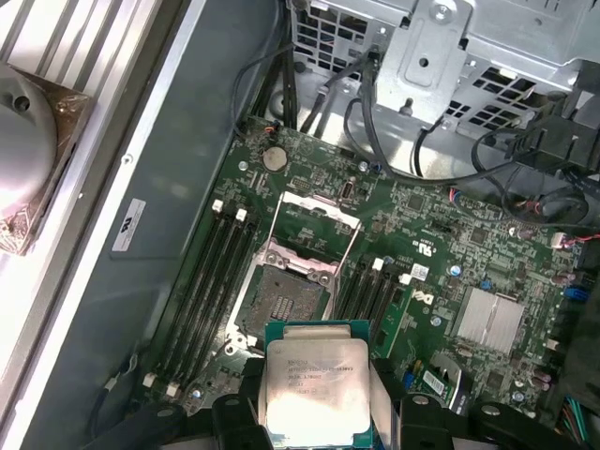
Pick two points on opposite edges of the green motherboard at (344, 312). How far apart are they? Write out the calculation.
Actual span: about 31.2 cm
Opposite edges: (187, 256), (552, 387)
Span in pixels = sqrt((552 - 187)^2 + (387 - 256)^2) = 388 px
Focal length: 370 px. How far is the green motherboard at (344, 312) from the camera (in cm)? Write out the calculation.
Distance from the camera = focal length * actual span / span in pixels = 370 * 31.2 / 388 = 29.8 cm
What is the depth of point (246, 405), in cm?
10.8
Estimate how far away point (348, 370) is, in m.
0.153
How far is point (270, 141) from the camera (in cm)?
31.5
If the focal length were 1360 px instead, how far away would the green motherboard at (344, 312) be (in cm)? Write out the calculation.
Distance from the camera = focal length * actual span / span in pixels = 1360 * 31.2 / 388 = 109.4 cm
